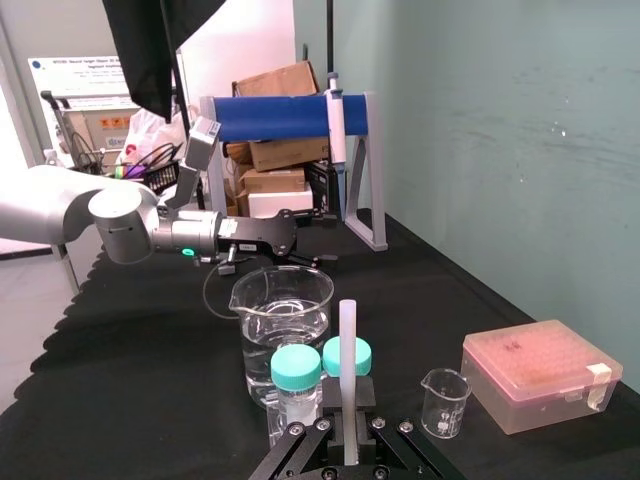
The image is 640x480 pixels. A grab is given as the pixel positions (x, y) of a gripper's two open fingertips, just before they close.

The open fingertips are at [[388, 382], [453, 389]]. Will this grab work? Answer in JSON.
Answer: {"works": false, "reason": "slips"}

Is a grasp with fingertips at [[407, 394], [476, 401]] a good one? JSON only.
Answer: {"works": true}

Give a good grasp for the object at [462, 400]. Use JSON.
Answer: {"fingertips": [[408, 399], [478, 417]]}

